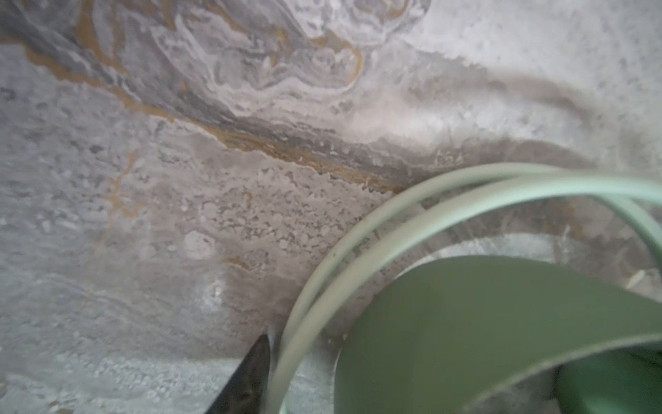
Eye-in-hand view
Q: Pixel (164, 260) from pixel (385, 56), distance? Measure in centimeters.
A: around 10.0 centimeters
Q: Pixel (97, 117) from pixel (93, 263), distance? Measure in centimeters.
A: around 4.5 centimeters
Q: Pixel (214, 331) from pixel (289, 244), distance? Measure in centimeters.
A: around 4.5 centimeters
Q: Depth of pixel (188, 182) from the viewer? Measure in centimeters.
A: around 7.7 centimeters
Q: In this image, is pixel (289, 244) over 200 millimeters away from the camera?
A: no
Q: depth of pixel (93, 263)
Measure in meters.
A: around 0.079 meters
